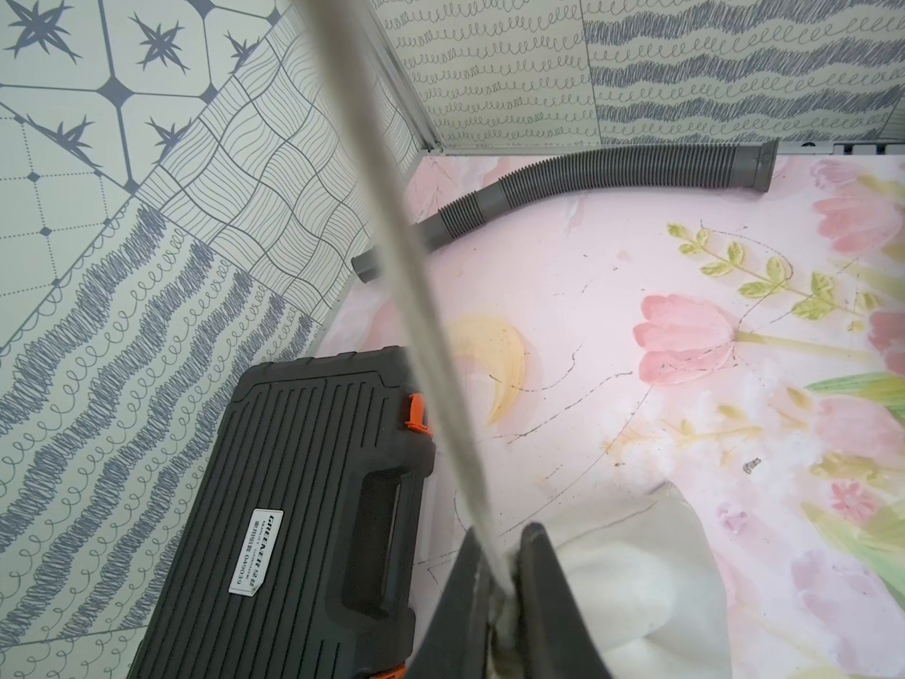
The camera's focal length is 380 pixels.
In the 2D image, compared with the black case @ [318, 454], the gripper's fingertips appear lower.
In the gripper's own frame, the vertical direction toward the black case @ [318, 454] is down.
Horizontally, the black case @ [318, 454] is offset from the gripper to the left.
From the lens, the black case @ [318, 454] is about 403 millimeters away.
